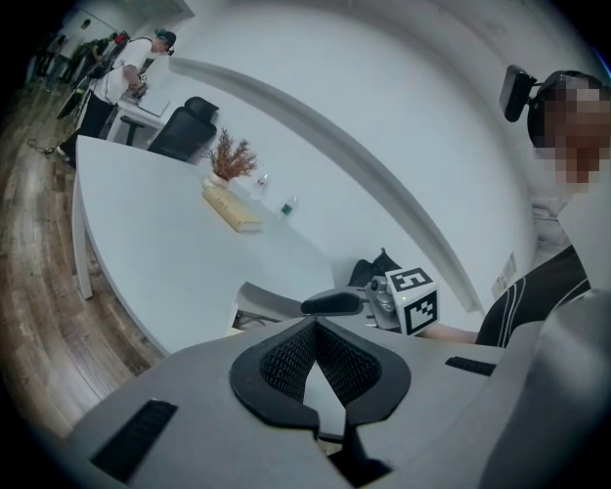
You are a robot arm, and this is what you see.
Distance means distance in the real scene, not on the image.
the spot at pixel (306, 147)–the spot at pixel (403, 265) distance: 118 cm.
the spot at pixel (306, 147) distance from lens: 95 cm.
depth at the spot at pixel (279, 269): 46 cm.
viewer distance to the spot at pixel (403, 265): 106 cm.
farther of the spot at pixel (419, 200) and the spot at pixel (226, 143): The spot at pixel (419, 200).
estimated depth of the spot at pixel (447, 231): 83 cm.
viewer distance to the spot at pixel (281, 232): 80 cm.
